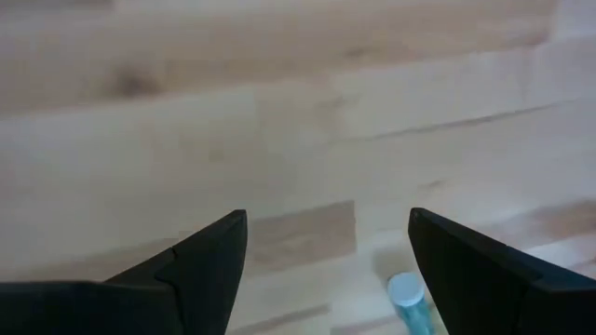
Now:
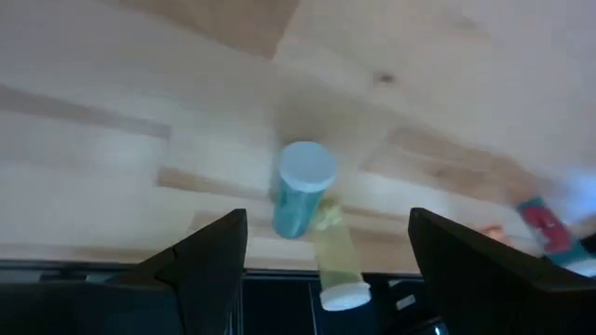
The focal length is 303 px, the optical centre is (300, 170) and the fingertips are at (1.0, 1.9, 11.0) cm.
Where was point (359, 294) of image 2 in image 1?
out of view
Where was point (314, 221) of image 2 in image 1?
[432, 320]
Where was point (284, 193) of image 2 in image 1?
[401, 310]
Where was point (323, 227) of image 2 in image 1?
[439, 323]
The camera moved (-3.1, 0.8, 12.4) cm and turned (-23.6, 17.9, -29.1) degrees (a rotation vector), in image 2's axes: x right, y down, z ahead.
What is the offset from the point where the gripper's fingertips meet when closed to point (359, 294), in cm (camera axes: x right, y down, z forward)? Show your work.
Match in image 1: out of view, so can't triangulate
Estimated depth ≈ 16.0 cm
Right of the camera = (x - centre x) · depth / focal length = (359 - 300) · 16.0 / 303 = 3.1 cm
Down from the camera = (y - centre y) · depth / focal length = (294 - 170) · 16.0 / 303 = 6.5 cm
Offset = (right, down, depth) - fingertips = (3.1, 6.5, 16.0) - (1.0, 1.9, 11.0) = (2.1, 4.6, 5.0) cm
Between the fingers? no
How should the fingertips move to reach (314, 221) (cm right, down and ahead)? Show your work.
Match in image 1: (432, 320)
Lens distortion: small
Corrected for the turn = (432, 320) rotated by (23.6, -17.9, 29.1) degrees = (278, 200)
Shift in x = 278 - 314 = -36 px
Pixels from centre = 278 - 300 = -22 px
Depth = (focal length · move right - pixels from centre · move ahead) / shift = (303 · (-3.1) - (-22) · 12.4) / (-36) = (-939.3 - (-272.8)) / (-36) = -666.5 / (-36) = 18.5 cm
Right of the camera = (x - centre x) · depth / focal length = (314 - 300) · 18.5 / 303 = 0.9 cm
Down from the camera = (y - centre y) · depth / focal length = (221 - 170) · 18.5 / 303 = 3.1 cm
Offset = (right, down, depth) - fingertips = (0.9, 3.1, 18.5) - (1.0, 1.9, 11.0) = (-0.1, 1.2, 7.5) cm
Between the fingers? no
